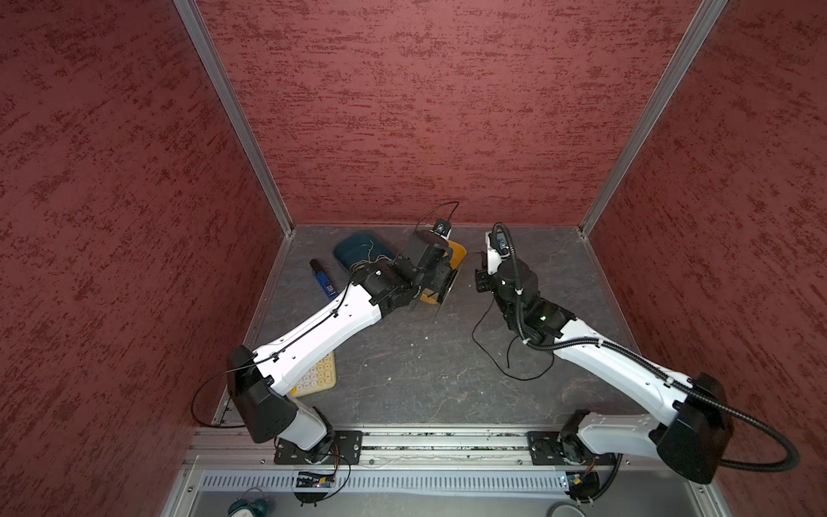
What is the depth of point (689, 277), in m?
0.788
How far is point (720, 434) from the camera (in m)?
0.436
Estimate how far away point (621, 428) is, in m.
0.552
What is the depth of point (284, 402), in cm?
43.0
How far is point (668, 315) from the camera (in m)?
0.852
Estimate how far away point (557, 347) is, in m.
0.541
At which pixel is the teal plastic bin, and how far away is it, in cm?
(355, 249), 114.9 cm
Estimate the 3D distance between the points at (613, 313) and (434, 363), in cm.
61.1
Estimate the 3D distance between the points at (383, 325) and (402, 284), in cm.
50.7
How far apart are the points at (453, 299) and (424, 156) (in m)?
0.480
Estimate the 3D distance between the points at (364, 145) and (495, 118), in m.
0.408
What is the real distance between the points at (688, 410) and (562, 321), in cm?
19.5
